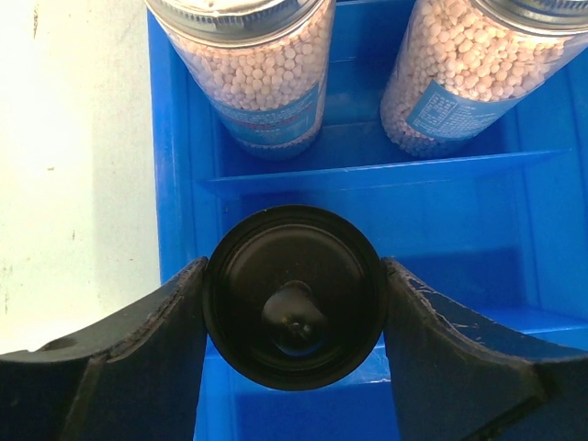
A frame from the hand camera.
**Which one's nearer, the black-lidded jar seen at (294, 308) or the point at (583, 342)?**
the black-lidded jar seen at (294, 308)

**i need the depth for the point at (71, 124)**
259 millimeters

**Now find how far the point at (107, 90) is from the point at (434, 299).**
248 millimeters

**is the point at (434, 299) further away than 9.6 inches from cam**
no

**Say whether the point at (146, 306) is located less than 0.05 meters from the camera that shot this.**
no

